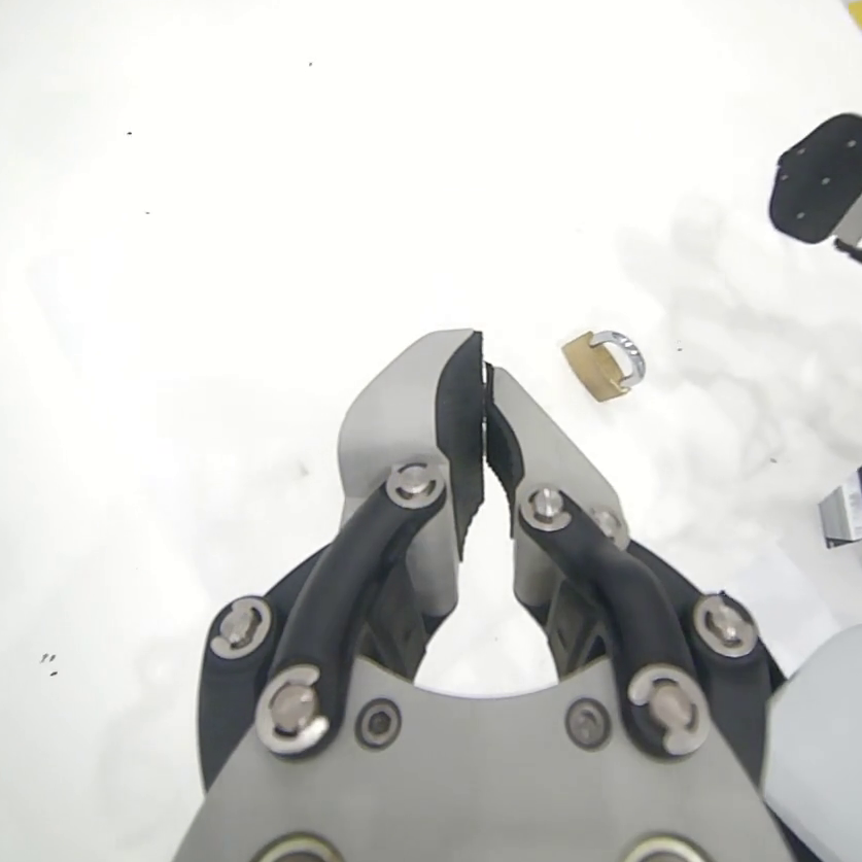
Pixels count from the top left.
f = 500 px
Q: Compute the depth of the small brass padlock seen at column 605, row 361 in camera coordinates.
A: 31.9 cm
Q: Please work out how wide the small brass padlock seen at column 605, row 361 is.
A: 4.4 cm
